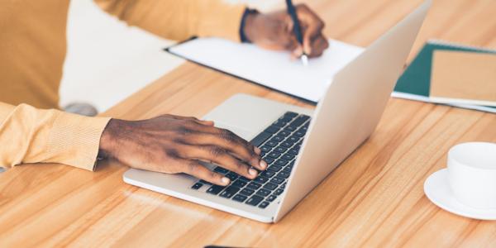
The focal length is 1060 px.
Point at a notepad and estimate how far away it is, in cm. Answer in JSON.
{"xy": [270, 64], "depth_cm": 162.8}
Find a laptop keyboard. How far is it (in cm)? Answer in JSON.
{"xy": [274, 156], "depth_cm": 134.3}
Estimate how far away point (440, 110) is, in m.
1.479
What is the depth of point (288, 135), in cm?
139.7
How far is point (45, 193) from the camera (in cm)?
130.6
